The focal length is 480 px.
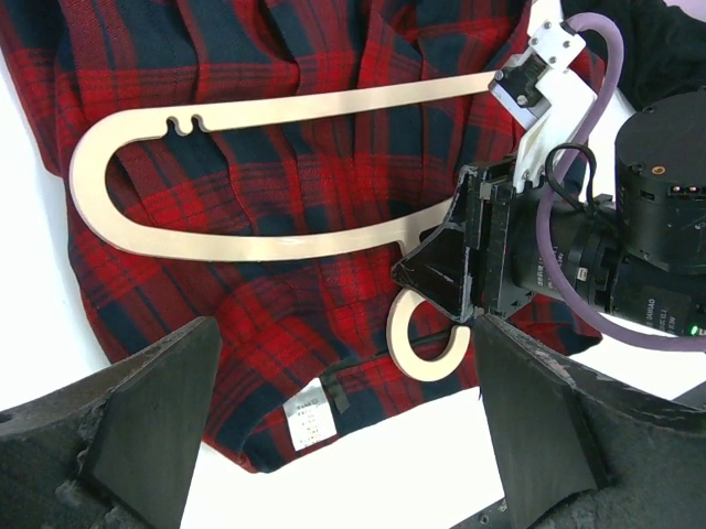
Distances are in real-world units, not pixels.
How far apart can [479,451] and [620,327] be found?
0.666ft

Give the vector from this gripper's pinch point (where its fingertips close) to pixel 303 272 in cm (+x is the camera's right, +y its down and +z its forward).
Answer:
(-3.0, -1.4, 16.5)

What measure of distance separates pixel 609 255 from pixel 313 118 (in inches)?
8.54

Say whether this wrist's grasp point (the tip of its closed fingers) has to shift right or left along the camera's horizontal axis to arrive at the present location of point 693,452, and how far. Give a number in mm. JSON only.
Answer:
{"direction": "right", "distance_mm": 41}

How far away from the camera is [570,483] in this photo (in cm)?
8.3

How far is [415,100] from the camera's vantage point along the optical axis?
14.59 inches

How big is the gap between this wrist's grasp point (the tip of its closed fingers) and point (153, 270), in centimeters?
15.6

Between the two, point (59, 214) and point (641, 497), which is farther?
point (59, 214)

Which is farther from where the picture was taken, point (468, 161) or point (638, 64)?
point (638, 64)

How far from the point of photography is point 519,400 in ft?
0.352

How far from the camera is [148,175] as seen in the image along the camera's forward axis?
0.860 ft

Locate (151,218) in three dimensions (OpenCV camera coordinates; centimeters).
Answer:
(-11.0, -2.5, 25.9)

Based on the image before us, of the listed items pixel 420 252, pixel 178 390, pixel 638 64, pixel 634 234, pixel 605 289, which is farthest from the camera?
pixel 638 64

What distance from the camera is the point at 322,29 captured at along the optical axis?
1.064ft

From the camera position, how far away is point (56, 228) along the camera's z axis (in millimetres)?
268

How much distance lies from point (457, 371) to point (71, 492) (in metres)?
0.349

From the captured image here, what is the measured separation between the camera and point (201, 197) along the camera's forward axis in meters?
0.279

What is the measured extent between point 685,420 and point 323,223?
0.289 metres

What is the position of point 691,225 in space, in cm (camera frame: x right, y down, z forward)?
(13.4, -1.6, 18.7)

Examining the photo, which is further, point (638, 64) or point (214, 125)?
point (638, 64)

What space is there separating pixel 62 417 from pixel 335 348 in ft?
0.679

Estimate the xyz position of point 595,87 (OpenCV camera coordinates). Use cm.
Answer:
(25.0, -18.3, 48.9)

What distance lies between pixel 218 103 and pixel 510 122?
0.836 ft

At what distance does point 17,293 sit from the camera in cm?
25.2

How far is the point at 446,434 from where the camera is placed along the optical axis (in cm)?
37.8

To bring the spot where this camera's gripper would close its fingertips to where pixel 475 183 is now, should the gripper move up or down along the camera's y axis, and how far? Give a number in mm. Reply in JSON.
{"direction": "up", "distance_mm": 65}

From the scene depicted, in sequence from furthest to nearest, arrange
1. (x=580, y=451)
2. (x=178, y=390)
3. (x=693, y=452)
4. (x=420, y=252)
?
(x=420, y=252) → (x=178, y=390) → (x=580, y=451) → (x=693, y=452)
